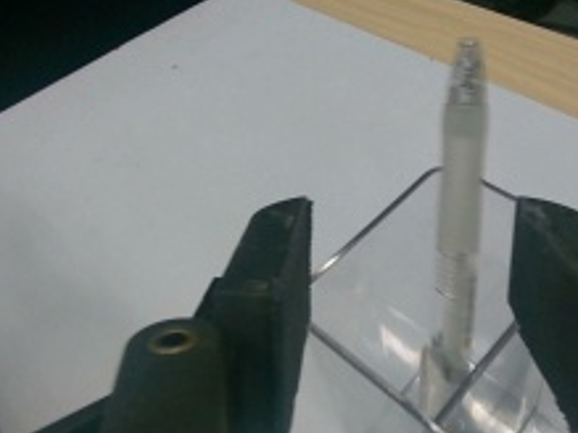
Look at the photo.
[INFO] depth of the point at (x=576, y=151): 11.0 inches
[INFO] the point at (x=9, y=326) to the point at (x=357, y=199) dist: 6.9 inches
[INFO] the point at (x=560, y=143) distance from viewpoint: 11.3 inches
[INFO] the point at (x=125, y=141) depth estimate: 14.4 inches
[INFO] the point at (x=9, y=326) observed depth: 11.3 inches
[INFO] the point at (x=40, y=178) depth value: 14.1 inches
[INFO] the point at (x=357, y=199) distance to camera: 11.5 inches
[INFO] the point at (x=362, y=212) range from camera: 11.2 inches
